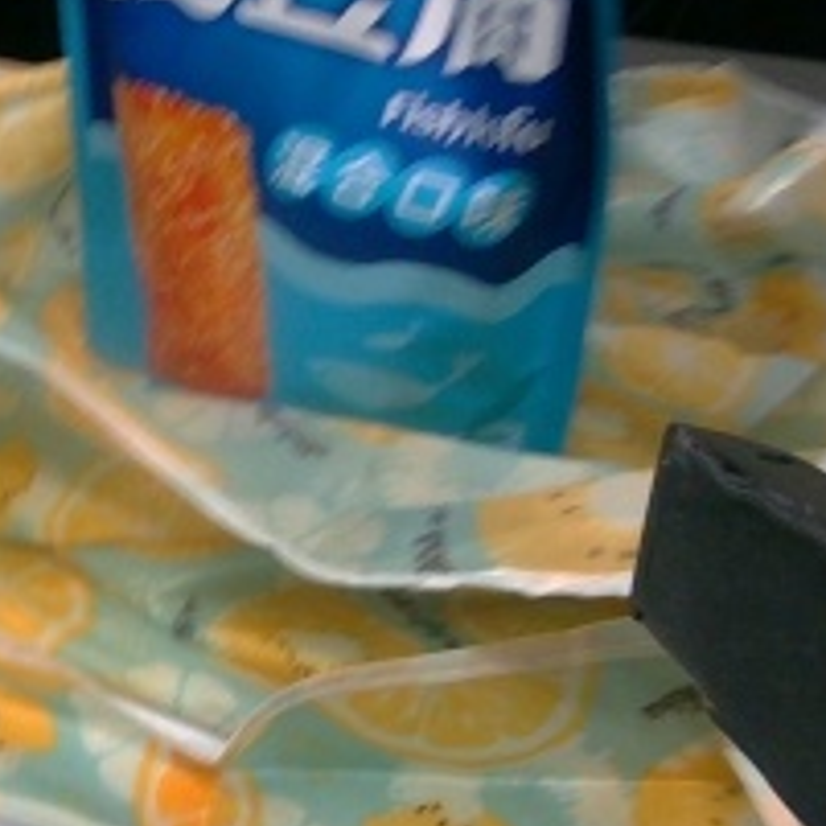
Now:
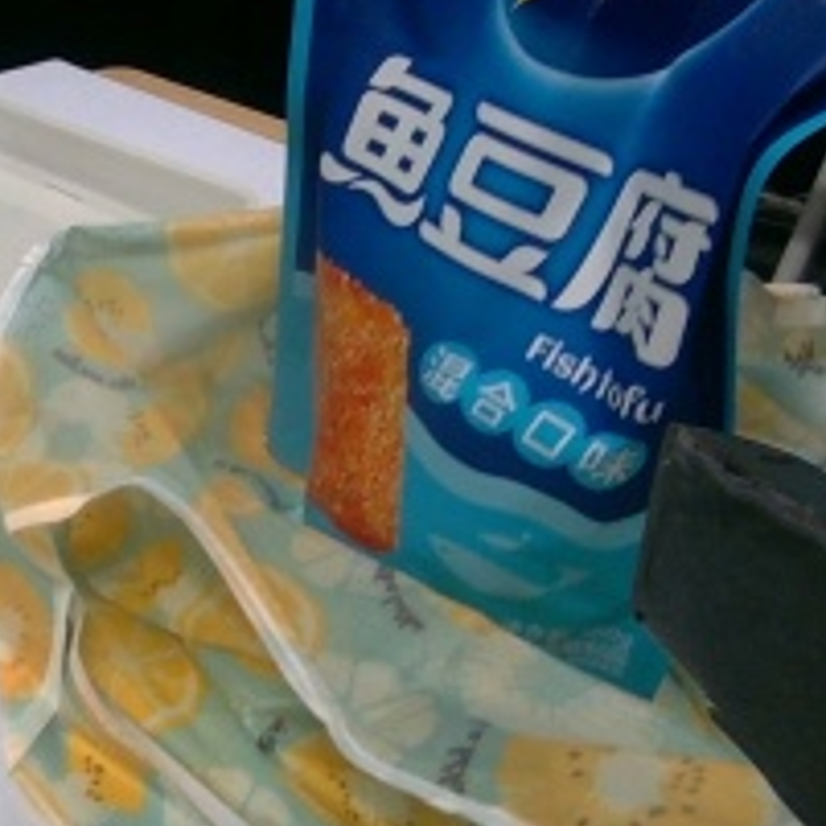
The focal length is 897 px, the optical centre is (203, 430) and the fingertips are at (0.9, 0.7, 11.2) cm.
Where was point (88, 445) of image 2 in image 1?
out of view
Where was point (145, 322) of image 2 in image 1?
out of view
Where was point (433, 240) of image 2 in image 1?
[256, 20]
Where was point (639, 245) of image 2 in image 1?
out of view
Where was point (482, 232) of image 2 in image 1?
out of view
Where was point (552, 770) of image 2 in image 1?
[539, 517]
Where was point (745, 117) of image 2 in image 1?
out of view
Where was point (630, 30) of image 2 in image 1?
out of view
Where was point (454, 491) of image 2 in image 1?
[326, 297]
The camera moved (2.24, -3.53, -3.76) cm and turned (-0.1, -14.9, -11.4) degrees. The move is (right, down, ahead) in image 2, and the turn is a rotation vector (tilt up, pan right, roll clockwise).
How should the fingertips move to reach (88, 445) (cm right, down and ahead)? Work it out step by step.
In image 1: out of view, so can't triangulate
Estimated depth ≈ 24.8 cm
Right of the camera = (x − centre x) × depth / focal length = (88 − 203) × 24.8 / 897 = -3.2 cm
Down from the camera = (y − centre y) × depth / focal length = (445 − 430) × 24.8 / 897 = 0.4 cm
Offset = (right, down, depth) − fingertips = (-3.2, 0.4, 24.8) − (0.9, 0.7, 11.2) = (-4.1, -0.3, 13.6) cm
Between the fingers? no
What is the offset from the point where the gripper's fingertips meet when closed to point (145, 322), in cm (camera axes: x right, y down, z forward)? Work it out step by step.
In image 1: out of view, so can't triangulate
Estimated depth ≈ 31.9 cm
Right of the camera = (x − centre x) × depth / focal length = (145 − 203) × 31.9 / 897 = -2.1 cm
Down from the camera = (y − centre y) × depth / focal length = (322 − 430) × 31.9 / 897 = -3.8 cm
Offset = (right, down, depth) − fingertips = (-2.1, -3.8, 31.9) − (0.9, 0.7, 11.2) = (-3.0, -4.5, 20.7) cm
Between the fingers? no
